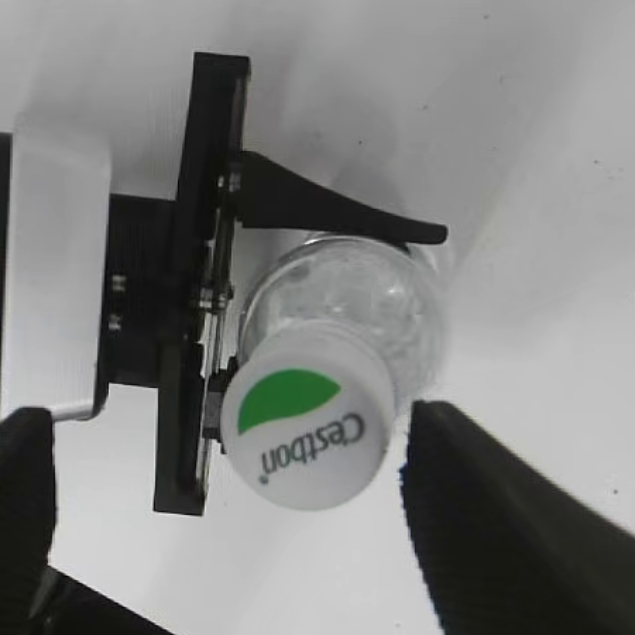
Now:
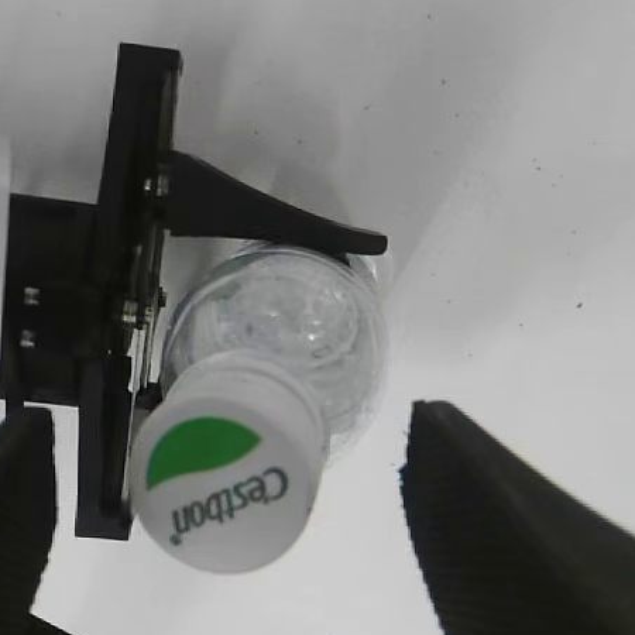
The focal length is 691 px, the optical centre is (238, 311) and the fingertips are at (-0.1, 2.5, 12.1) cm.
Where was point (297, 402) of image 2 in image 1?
[369, 360]
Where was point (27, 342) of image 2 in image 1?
[114, 325]
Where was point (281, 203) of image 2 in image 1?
[344, 198]
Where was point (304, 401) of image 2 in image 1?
[375, 360]
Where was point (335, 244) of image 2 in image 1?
[396, 234]
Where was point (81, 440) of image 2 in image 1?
[160, 419]
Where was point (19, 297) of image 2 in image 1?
[108, 283]
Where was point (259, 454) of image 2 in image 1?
[339, 401]
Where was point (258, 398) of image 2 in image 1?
[336, 354]
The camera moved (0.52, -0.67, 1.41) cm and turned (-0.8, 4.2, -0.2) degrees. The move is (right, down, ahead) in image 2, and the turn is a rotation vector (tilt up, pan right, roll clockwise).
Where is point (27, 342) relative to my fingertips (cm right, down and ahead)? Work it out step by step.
In image 1: (114, 325)
Lens distortion: small
With the camera's turn undone = (114, 325) rotated by (0.8, -4.2, 0.2) degrees = (61, 315)
Parallax in x = 61 − 27 = 34 px
Pixels from centre = 61 − 238 = -177 px
Depth = (focal length × move right − pixels from centre × move ahead) ÷ parallax = (691 × 0.52 − (-177) × 1.41) ÷ 34 = (359.32 − (-249.57)) ÷ 34 = 608.89 ÷ 34 = 17.9 cm
Right of the camera = (x − centre x) × depth ÷ focal length = (27 − 238) × 17.9 ÷ 691 = -5.5 cm
Down from the camera = (y − centre y) × depth ÷ focal length = (342 − 311) × 17.9 ÷ 691 = 0.8 cm
Offset = (right, down, depth) − fingertips = (-5.5, 0.8, 17.9) − (-0.1, 2.5, 12.1) = (-5.4, -1.7, 5.8) cm
Between the fingers? no
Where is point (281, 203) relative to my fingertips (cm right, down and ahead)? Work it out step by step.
In image 1: (344, 198)
Lens distortion: small
With the camera's turn undone = (344, 198) rotated by (0.8, -4.2, 0.2) degrees = (293, 189)
Parallax in y = 189 − 203 = -14 px
Pixels from centre = 189 − 311 = -122 px
Depth = (focal length × move down − pixels from centre × move ahead) ÷ parallax = (691 × (-0.67) − (-122) × 1.41) ÷ (-14) = (-462.97 − (-172.02)) ÷ (-14) = -290.95 ÷ (-14) = 20.8 cm
Right of the camera = (x − centre x) × depth ÷ focal length = (281 − 238) × 20.8 ÷ 691 = 1.3 cm
Down from the camera = (y − centre y) × depth ÷ focal length = (203 − 311) × 20.8 ÷ 691 = -3.3 cm
Offset = (right, down, depth) − fingertips = (1.3, -3.3, 20.8) − (-0.1, 2.5, 12.1) = (1.4, -5.8, 8.7) cm
Between the fingers? no
